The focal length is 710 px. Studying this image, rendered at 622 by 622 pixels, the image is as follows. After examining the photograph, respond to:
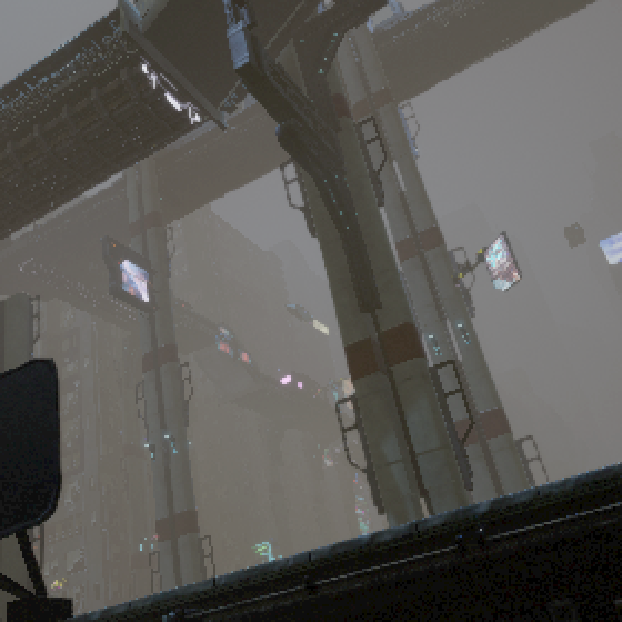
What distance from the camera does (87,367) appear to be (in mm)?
68372

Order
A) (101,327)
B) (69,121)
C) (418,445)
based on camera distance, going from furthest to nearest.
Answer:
(101,327) > (69,121) > (418,445)

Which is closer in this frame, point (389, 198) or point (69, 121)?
point (69, 121)

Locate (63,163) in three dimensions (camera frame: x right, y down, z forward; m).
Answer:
(-8.75, -5.20, 24.15)

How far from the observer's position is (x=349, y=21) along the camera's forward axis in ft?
80.5

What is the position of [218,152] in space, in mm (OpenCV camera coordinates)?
(-6098, -10265, 44926)

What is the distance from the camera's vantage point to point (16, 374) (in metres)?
8.84

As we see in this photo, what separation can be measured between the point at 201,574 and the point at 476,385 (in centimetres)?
1546

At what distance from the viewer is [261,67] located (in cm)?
1835

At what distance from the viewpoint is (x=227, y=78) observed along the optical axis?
25.0 metres

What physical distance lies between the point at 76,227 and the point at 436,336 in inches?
1138

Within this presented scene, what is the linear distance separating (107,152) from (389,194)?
15409mm

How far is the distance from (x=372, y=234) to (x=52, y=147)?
37.4 feet

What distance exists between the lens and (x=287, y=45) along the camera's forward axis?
26381mm

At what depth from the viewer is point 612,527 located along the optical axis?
727 centimetres

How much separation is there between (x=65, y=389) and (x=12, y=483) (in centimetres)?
6405

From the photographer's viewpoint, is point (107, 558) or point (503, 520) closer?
point (503, 520)

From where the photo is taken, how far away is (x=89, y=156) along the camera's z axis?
2418cm

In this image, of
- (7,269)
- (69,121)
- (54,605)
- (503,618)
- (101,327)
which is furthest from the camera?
(101,327)

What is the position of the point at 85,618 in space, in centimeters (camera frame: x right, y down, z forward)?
(-285, 382, 886)

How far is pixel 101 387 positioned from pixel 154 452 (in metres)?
34.1

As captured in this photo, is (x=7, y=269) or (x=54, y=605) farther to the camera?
(x=7, y=269)

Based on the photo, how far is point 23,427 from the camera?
27.8ft
